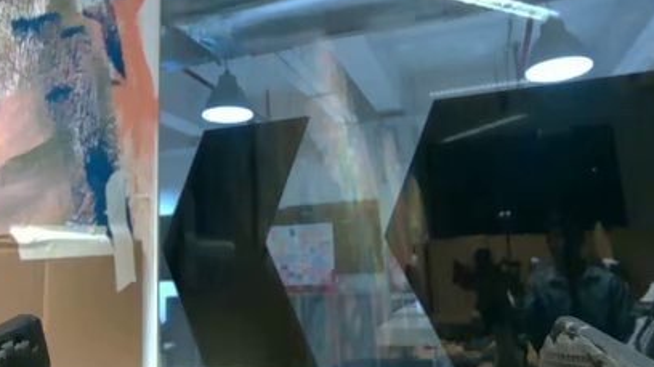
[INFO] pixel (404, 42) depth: 866 mm
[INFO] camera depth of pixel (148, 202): 931 mm
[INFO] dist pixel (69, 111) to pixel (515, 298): 718 mm
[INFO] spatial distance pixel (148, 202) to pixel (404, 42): 532 mm
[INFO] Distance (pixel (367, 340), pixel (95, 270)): 436 mm
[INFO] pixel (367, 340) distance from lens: 833 mm
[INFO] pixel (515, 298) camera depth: 779 mm
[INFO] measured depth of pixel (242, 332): 891 mm
